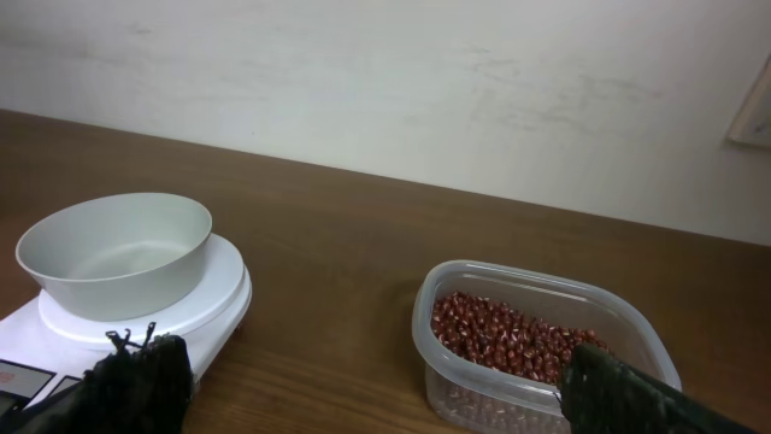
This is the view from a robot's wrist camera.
### How far in the gripper's pointing direction does the white scale near 54,342 lie beyond the fingertips?
13.2 cm

### How far forward of the tool tip is the white bowl near 111,253, along the tool axis?
20.7 cm

### Which side of the fingers is the white scale near 54,342 on, and how far over?
22.6 cm to the left

### Looking at the gripper, is the white bowl near 111,253 off to its left or its right?
left

